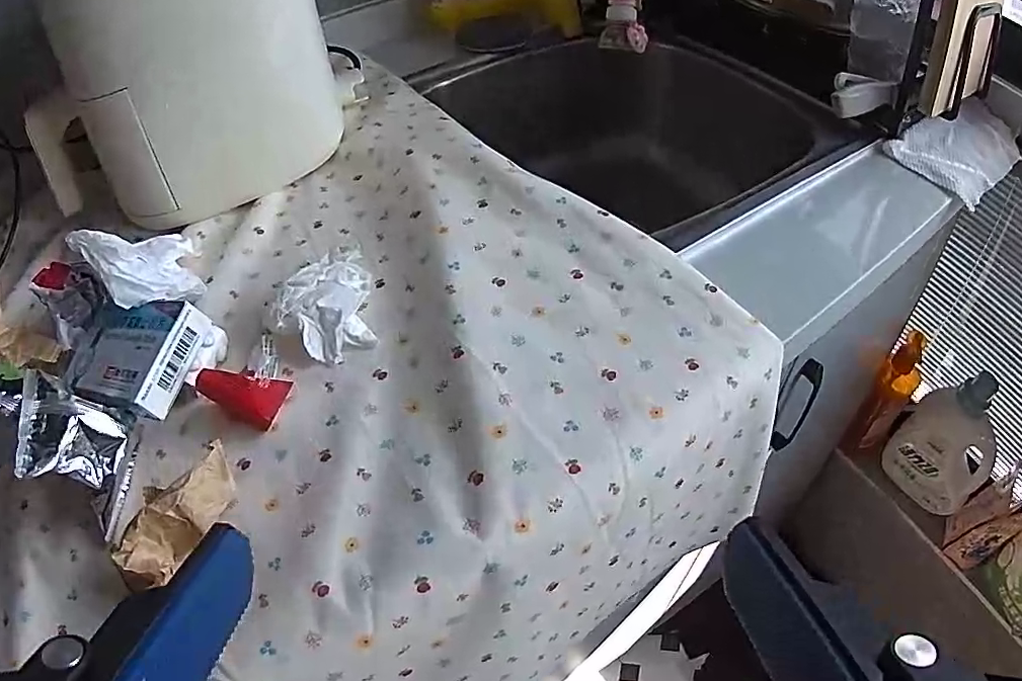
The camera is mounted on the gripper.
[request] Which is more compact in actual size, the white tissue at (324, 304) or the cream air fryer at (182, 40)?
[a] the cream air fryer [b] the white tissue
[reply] b
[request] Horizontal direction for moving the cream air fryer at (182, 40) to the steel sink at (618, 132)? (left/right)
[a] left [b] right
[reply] b
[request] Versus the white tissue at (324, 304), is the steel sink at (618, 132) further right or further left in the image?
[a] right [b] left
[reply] a
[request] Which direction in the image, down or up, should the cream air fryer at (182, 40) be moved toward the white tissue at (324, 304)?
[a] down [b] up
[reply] a
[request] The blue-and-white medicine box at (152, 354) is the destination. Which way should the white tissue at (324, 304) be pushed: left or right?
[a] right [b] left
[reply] b
